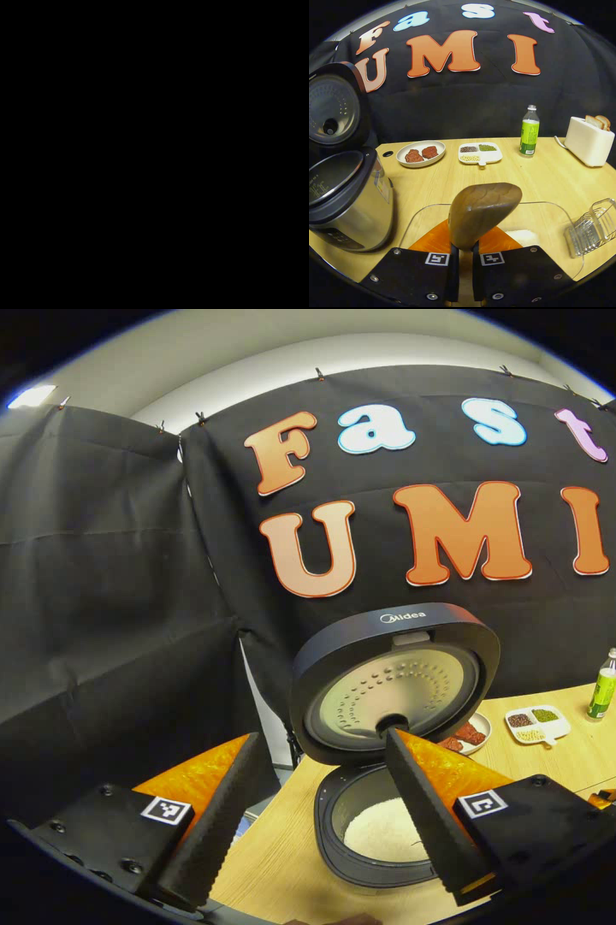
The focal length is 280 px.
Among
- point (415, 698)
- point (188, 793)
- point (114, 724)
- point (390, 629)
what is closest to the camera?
point (188, 793)

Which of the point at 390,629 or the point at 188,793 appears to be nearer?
the point at 188,793

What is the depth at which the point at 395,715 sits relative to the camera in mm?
298

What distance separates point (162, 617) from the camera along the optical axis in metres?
0.73

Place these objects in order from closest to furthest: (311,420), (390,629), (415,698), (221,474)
(390,629)
(415,698)
(311,420)
(221,474)

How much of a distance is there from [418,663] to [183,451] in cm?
130.9

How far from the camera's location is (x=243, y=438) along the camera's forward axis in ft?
2.69

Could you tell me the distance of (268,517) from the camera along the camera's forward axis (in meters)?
0.85

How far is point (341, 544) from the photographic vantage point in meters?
0.76

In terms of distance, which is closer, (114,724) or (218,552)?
(114,724)

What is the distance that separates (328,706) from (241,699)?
901 mm

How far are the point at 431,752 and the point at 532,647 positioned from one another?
0.75 meters

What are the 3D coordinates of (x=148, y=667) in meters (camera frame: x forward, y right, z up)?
(0.631, -0.431, -0.154)

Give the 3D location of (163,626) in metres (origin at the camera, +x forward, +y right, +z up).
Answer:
(0.725, -0.427, -0.032)

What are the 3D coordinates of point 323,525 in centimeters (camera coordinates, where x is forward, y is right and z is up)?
(77.5, 4.4, 31.3)

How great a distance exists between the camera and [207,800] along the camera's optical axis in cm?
7.4

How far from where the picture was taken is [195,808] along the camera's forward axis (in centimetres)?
6.7

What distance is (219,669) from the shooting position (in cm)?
94.8

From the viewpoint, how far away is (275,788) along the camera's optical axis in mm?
1269

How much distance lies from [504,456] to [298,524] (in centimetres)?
69.4

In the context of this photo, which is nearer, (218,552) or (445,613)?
(445,613)

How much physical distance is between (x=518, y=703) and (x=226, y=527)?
1.18 metres

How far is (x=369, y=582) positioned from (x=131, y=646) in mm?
671
